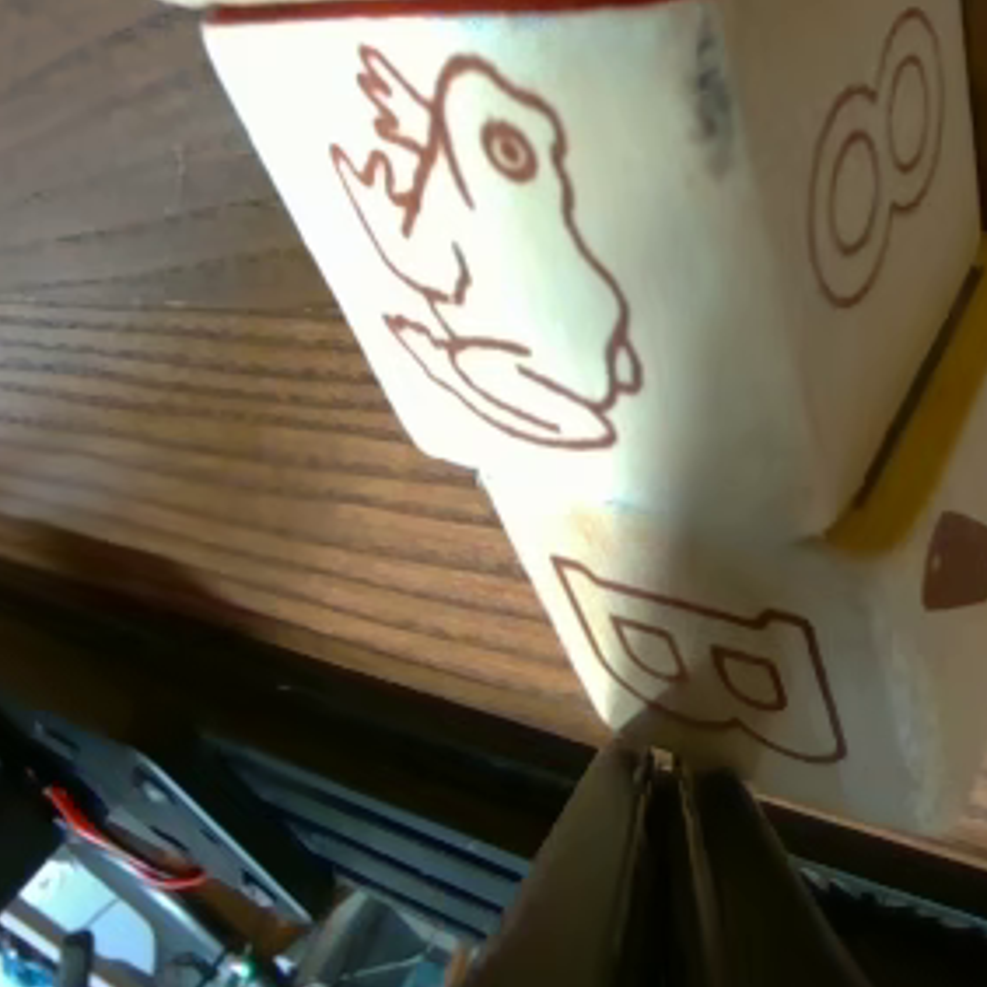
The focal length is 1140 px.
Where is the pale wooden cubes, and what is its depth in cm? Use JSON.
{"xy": [596, 250], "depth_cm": 5.2}
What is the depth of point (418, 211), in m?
0.056
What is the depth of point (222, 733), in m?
0.215
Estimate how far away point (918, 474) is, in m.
0.065
